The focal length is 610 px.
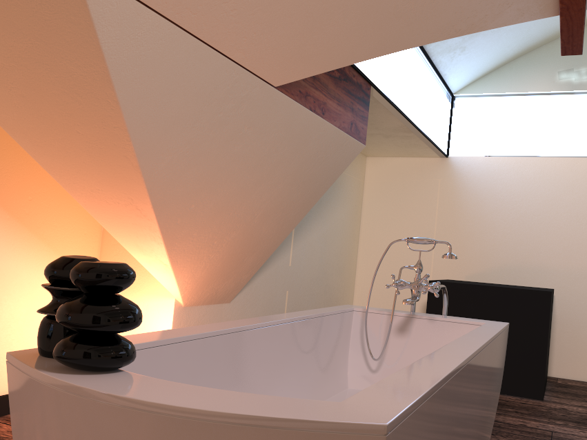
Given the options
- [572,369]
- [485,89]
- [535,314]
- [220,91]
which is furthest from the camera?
[485,89]

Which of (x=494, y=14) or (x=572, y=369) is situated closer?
(x=494, y=14)

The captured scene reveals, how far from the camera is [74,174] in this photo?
7.88 ft

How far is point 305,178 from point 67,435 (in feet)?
7.71

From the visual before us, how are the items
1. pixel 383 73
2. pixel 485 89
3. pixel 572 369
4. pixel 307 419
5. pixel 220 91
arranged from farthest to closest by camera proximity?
1. pixel 485 89
2. pixel 572 369
3. pixel 383 73
4. pixel 220 91
5. pixel 307 419

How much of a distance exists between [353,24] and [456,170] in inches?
146

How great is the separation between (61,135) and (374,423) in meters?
1.68

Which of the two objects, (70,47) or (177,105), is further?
(177,105)

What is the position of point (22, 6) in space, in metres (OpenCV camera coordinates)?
(-0.73, -0.58, 1.68)

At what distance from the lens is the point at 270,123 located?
2.63 meters

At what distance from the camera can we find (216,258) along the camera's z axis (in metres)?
3.22

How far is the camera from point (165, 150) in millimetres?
2252

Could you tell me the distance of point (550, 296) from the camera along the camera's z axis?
4.26 meters

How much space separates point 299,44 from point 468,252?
3.84 m

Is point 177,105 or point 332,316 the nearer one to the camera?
point 177,105

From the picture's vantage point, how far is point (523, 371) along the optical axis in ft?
14.1

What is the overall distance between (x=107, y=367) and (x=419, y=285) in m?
1.81

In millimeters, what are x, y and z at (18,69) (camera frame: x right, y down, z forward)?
(-852, -466, 1918)

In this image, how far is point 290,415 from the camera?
0.93 meters

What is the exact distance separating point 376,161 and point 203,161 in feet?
12.5

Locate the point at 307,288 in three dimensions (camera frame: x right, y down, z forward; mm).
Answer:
(112, 556, 4941)

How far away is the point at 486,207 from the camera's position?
558cm

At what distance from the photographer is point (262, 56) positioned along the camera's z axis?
2.22 metres
